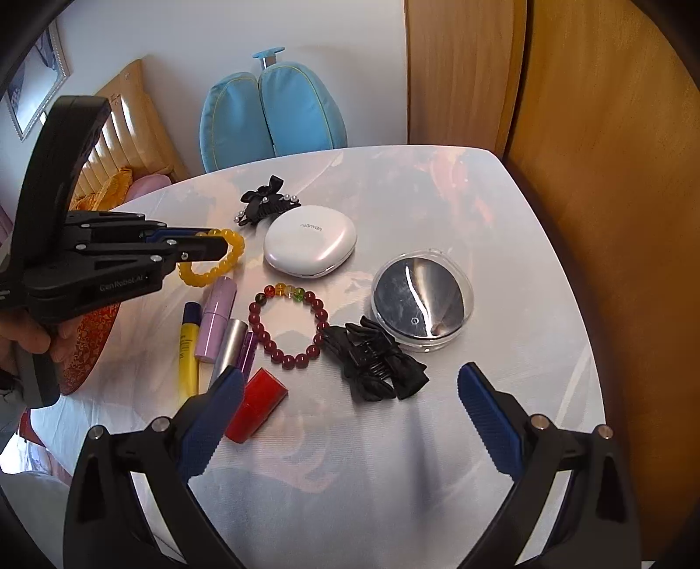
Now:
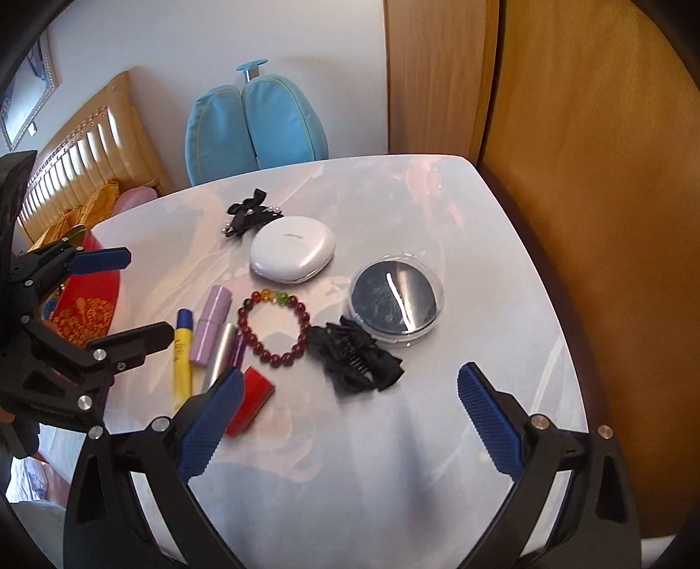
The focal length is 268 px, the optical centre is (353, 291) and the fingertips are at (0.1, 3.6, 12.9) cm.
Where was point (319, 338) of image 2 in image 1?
[337, 339]
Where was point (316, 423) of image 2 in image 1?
[331, 432]
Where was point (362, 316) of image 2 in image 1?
[384, 317]
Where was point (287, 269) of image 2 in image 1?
[304, 262]
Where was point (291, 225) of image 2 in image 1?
[309, 215]
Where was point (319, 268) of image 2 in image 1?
[338, 262]
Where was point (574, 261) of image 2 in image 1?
[604, 268]
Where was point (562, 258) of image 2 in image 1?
[592, 264]
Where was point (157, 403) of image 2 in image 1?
[161, 401]
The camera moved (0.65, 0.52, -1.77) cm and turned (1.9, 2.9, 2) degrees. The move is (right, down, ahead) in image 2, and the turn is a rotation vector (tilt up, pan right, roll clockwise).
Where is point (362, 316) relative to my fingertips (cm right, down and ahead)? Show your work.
In image 1: (384, 317)
Lens distortion: small
Corrected for the turn = (384, 317) rotated by (-1.9, -2.9, -2) degrees = (371, 325)
Parallax in x = 371 - 362 = 9 px, too small to triangulate
Depth by eye ~ 19.3 cm
Right of the camera = (x - centre x) * depth / focal length = (362 - 353) * 19.3 / 268 = 0.6 cm
Down from the camera = (y - centre y) * depth / focal length = (316 - 291) * 19.3 / 268 = 1.8 cm
Offset = (right, down, depth) - fingertips = (0.6, 1.8, 19.3) - (0.1, 3.6, 12.9) = (0.5, -1.8, 6.4) cm
Between the fingers? no
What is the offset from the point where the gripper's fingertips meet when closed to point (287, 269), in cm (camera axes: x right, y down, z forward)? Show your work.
In image 1: (304, 262)
Lens distortion: small
Corrected for the turn = (304, 262) rotated by (-1.9, -2.9, -2) degrees = (289, 273)
Parallax in y = 273 - 269 = 4 px, too small to triangulate
Depth by eye ~ 22.9 cm
Right of the camera = (x - centre x) * depth / focal length = (287 - 353) * 22.9 / 268 = -5.6 cm
Down from the camera = (y - centre y) * depth / focal length = (269 - 291) * 22.9 / 268 = -1.9 cm
Offset = (right, down, depth) - fingertips = (-5.6, -1.9, 22.9) - (0.1, 3.6, 12.9) = (-5.7, -5.5, 10.0) cm
Between the fingers? no
